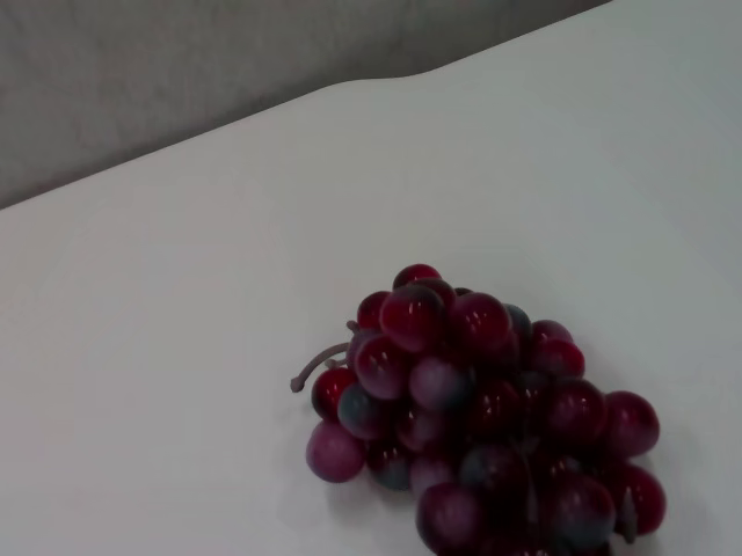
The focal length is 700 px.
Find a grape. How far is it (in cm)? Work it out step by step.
Pixel: (487, 417)
Edges: (474, 400), (515, 420)
Apparent span = √((515 − 474)² + (420 − 400)²) = 46 px
True span ≈ 1.1 cm
Depth = focal length × true span ÷ apparent span = 700 × 1.1 ÷ 46 = 16.7 cm
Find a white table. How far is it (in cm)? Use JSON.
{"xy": [175, 346], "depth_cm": 26.4}
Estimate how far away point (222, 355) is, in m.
0.256
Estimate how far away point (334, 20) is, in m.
0.358
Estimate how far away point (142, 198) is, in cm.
33.4
